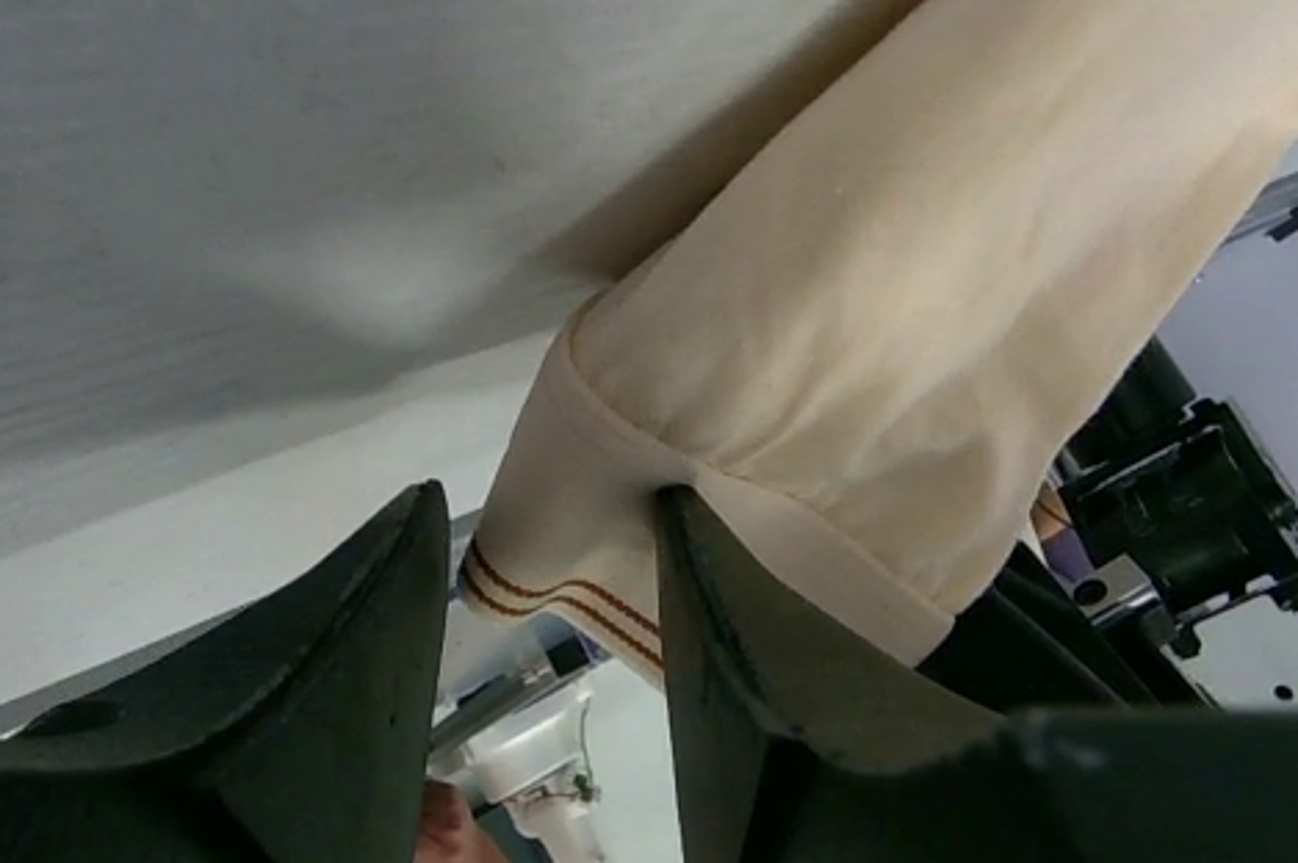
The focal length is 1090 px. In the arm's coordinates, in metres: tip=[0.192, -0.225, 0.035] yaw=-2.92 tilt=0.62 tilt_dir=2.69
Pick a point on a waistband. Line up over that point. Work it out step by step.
Waistband: at (546, 590)
Where the gripper would land: (555, 503)
Error right in the image ≈ -0.006 m
Error up in the image ≈ -0.006 m
Image right, in the arm's axes = (cos(yaw), sin(yaw)) = (cos(-2.92), sin(-2.92)) = (-0.976, -0.220)
Image up, in the arm's axes = (-sin(yaw), cos(yaw)) = (0.220, -0.976)
Move = error right * image right + error up * image up = -0.006 * (-0.976, -0.220) + (-0.006) * (0.220, -0.976) = (0.005, 0.007) m
Goal = tip + move = (0.192, -0.225) + (0.005, 0.007) = (0.197, -0.218) m
Distance to move = sqrt(0.005^2 + 0.007^2) = 0.009 m
Lined up already (within 0.02 m)? 0.009 < 0.02, so yes
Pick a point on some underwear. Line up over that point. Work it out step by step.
Underwear: at (1014, 230)
Where the gripper would land: (555, 503)
Error right in the image ≈ 0.066 m
Error up in the image ≈ 0.023 m
Image right, in the arm's axes = (cos(yaw), sin(yaw)) = (cos(-2.92), sin(-2.92)) = (-0.976, -0.220)
Image up, in the arm's axes = (-sin(yaw), cos(yaw)) = (0.220, -0.976)
Move = error right * image right + error up * image up = 0.066 * (-0.976, -0.220) + 0.023 * (0.220, -0.976) = (-0.059, -0.037) m
Goal = tip + move = (0.192, -0.225) + (-0.059, -0.037) = (0.133, -0.262) m
Distance to move = sqrt((-0.059)^2 + (-0.037)^2) = 0.070 m
Lined up already (within 0.02 m)? 0.070 >= 0.02, so no
